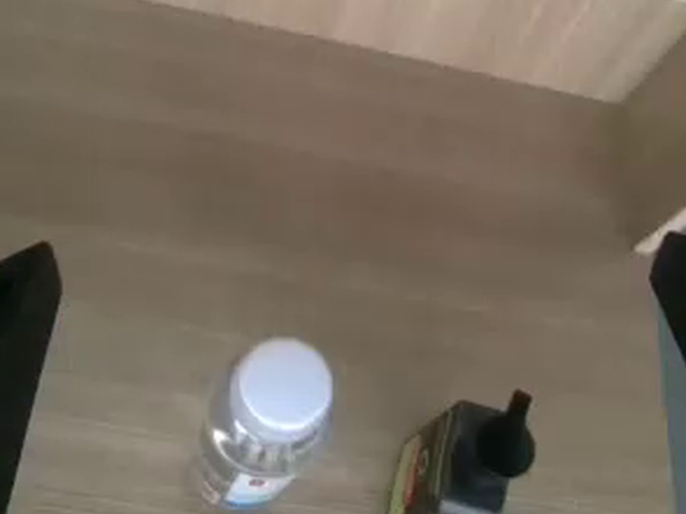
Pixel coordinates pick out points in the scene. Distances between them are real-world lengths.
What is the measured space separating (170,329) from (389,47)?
30.1 cm

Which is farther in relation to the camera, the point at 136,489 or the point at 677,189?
the point at 677,189

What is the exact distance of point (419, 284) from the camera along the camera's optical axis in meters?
0.557

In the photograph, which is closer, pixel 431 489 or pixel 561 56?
pixel 431 489

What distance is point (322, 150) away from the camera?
0.587m

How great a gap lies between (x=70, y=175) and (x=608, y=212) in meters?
0.418

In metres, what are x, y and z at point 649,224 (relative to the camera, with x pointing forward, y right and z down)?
(0.617, 0.239, -0.025)

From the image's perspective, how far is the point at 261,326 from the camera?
51.2 cm

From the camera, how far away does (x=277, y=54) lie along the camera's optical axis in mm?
616

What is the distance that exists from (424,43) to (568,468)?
347 mm

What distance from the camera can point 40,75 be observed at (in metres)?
0.551

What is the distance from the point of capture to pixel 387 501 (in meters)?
0.484

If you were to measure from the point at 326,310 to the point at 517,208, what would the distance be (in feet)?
0.606

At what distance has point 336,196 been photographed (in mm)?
572

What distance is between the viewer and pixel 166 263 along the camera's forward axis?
513 millimetres

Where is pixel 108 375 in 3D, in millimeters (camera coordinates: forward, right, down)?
(470, -149, 75)

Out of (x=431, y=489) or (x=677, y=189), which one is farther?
(x=677, y=189)

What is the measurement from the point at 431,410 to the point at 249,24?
0.338m

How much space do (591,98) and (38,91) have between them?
1.489 feet

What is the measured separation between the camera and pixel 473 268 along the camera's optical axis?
0.575 metres

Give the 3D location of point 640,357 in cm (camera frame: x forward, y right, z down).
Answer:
(57.9, 22.0, 7.5)
